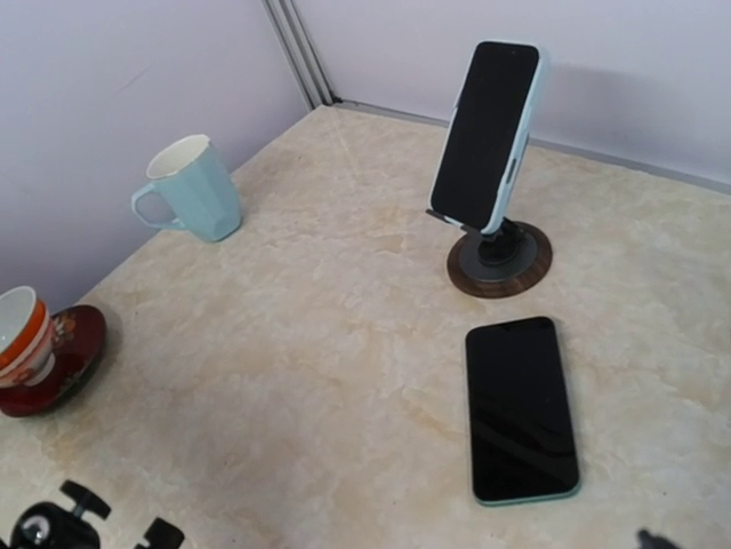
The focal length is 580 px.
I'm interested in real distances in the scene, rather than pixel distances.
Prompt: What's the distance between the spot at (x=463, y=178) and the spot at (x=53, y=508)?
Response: approximately 36.5 centimeters

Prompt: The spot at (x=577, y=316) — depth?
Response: approximately 44.2 centimeters

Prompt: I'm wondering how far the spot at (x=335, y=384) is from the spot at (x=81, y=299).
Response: approximately 42.2 centimeters

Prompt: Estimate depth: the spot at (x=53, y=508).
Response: approximately 20.4 centimeters

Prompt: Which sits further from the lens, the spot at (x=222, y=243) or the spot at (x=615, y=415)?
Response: the spot at (x=222, y=243)

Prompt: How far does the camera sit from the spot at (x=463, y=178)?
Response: approximately 45.7 centimeters

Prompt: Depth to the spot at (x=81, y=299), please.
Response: approximately 71.6 centimeters

